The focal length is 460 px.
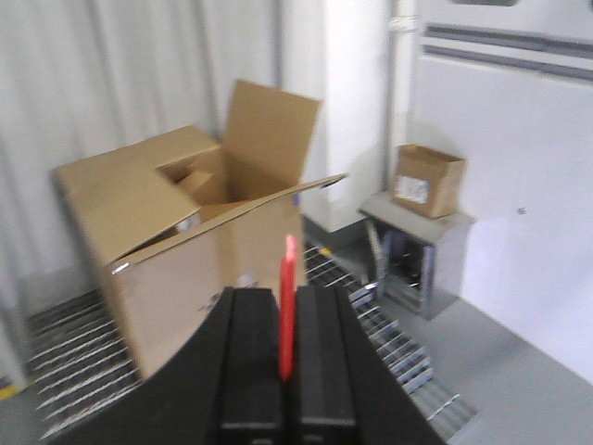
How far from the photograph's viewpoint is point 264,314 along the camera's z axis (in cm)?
9.8

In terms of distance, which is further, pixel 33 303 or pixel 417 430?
pixel 33 303

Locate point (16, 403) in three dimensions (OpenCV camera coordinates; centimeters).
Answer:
(-84.1, 63.0, 143.3)

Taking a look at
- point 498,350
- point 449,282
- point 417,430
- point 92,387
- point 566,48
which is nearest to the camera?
point 417,430

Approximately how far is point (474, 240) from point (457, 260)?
3.59 inches

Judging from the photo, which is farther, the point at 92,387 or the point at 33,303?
the point at 33,303

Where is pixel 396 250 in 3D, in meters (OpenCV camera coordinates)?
(0.411, 0.184, 1.714)

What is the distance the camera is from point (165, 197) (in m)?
1.10

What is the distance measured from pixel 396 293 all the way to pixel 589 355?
609 millimetres

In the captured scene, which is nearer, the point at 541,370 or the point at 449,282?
the point at 541,370

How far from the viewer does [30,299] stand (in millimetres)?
1554

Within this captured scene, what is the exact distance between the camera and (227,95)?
1548mm

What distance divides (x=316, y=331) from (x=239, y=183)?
1363 millimetres

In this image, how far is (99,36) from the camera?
4.392 ft

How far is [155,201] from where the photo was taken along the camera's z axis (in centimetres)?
109.3

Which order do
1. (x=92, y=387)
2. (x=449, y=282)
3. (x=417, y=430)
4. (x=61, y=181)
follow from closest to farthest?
1. (x=417, y=430)
2. (x=92, y=387)
3. (x=61, y=181)
4. (x=449, y=282)

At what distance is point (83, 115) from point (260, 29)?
62.5cm

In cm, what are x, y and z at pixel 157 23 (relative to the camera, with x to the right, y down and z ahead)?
(-39.0, -54.2, 140.2)

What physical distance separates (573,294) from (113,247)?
4.042 ft

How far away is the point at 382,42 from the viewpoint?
1.67 meters

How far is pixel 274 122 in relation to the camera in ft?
4.11

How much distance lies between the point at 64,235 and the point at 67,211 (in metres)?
0.09

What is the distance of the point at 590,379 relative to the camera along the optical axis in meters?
1.34
